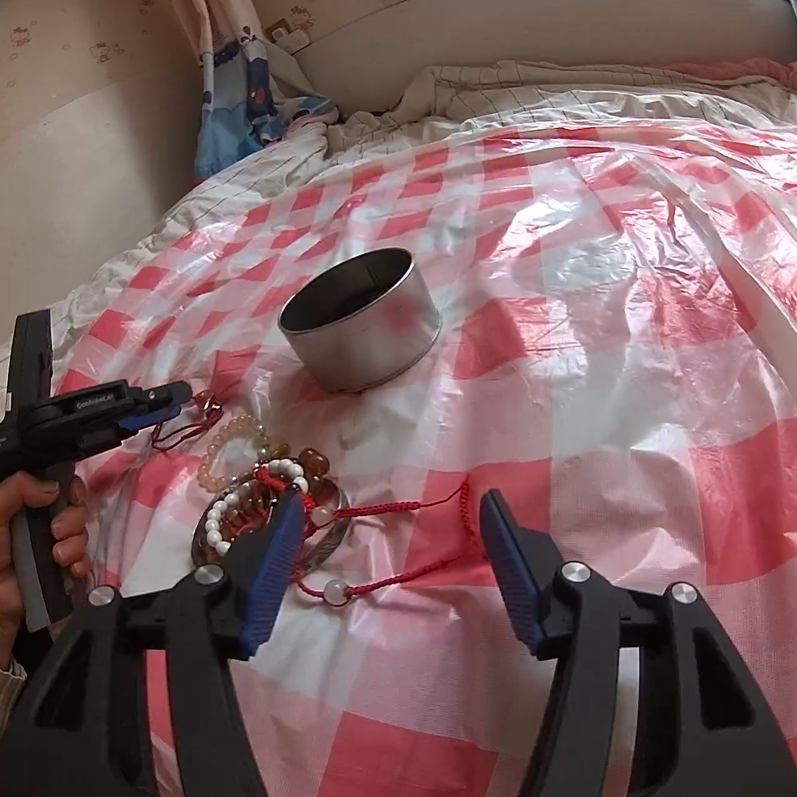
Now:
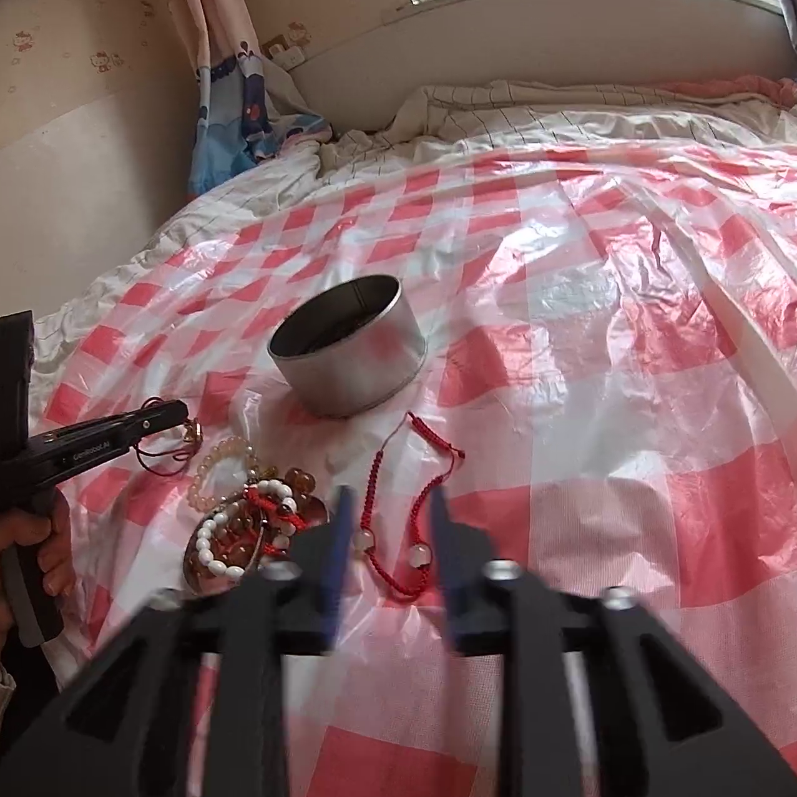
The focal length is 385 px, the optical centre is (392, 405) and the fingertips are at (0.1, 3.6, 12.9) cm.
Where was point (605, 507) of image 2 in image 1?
[628, 480]
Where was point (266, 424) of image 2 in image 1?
[277, 401]
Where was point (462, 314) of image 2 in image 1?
[477, 287]
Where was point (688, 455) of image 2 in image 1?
[711, 429]
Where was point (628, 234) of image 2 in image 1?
[642, 209]
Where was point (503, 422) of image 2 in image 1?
[522, 394]
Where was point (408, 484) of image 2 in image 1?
[424, 458]
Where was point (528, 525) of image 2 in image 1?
[549, 499]
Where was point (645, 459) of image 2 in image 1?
[668, 432]
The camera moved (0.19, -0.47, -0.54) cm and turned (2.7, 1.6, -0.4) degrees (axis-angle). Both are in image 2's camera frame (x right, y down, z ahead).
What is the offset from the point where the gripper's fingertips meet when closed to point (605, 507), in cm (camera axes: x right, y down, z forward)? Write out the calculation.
Match in image 1: (628, 480)
Lens distortion: too large to triangulate
Estimated depth: about 12.4 cm
Right of the camera: about 7.9 cm
Down from the camera: about 3.8 cm
Offset = (right, down, depth) - fingertips = (7.9, 3.8, 12.4) - (0.1, 3.6, 12.9) = (7.8, 0.2, -0.5) cm
Between the fingers? no
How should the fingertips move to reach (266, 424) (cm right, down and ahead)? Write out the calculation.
Match in image 1: (277, 401)
Lens distortion: small
With the camera's turn undone = (277, 401) rotated by (-2.7, -1.6, 0.4) degrees = (265, 418)
Parallax in y = 418 - 424 = -6 px, too small to triangulate
Estimated depth: about 26.0 cm
Right of the camera: about -8.9 cm
Down from the camera: about 1.3 cm
Offset = (right, down, depth) - fingertips = (-8.9, 1.3, 26.0) - (0.1, 3.6, 12.9) = (-9.0, -2.3, 13.1) cm
Between the fingers? no
